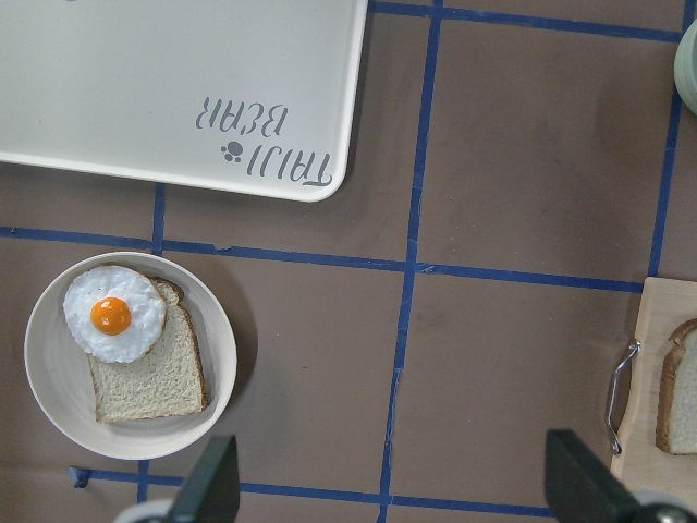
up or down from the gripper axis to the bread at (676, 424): down
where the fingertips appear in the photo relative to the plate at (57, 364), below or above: below
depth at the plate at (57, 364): 483 millimeters
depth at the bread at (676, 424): 481 millimeters
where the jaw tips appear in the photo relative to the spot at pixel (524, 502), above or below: above
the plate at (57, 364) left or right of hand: left
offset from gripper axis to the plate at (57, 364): left: 294 millimeters; down: 76 millimeters
